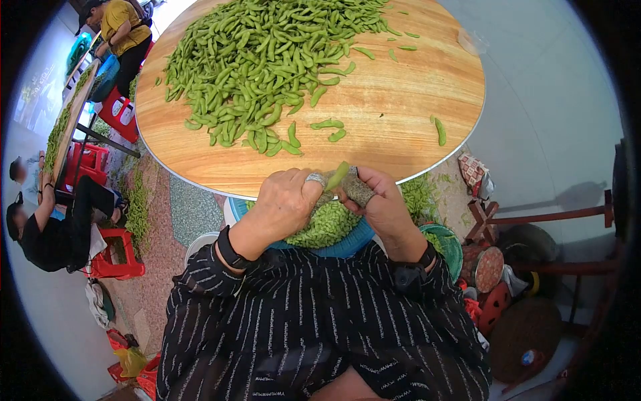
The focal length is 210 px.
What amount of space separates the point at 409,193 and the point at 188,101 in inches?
41.47

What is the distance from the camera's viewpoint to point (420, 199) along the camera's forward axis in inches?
40.71

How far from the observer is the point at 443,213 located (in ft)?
3.419

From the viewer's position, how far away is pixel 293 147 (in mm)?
339

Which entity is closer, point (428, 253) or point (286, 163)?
point (428, 253)

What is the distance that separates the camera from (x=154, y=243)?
1052mm

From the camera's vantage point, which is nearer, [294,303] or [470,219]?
[294,303]

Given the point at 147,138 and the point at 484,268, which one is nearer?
the point at 147,138

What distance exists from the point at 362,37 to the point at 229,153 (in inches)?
16.14

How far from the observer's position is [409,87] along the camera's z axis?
14.13 inches

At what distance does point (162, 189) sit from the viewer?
1.111 meters

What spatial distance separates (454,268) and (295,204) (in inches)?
31.86

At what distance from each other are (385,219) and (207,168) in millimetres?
315

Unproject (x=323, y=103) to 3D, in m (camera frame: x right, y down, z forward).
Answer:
(0.012, -0.165, 0.356)

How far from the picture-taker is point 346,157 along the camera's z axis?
1.112 feet

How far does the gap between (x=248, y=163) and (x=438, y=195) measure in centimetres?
110.7

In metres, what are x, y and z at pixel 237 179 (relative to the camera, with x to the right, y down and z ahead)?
(-0.139, -0.021, 0.337)

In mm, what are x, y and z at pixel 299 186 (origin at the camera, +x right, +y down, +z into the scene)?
(-21, -6, 236)

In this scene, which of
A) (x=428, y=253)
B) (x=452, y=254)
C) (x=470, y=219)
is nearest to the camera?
(x=428, y=253)

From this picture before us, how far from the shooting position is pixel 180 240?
1.062m

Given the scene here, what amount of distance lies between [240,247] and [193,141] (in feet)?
0.814

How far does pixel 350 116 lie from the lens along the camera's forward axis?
0.350 meters

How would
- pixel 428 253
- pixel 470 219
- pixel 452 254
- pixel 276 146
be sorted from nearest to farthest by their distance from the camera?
pixel 428 253
pixel 276 146
pixel 452 254
pixel 470 219
